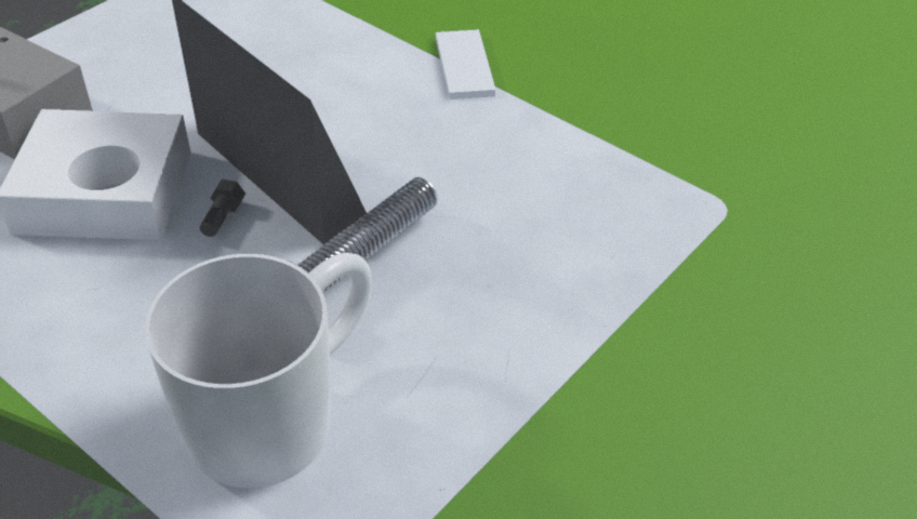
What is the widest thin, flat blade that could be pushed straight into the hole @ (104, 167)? 38 mm
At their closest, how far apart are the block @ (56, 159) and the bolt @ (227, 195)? 22 mm
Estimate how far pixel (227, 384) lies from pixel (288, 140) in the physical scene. 174 mm
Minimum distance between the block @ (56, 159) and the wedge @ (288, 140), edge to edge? 12 mm
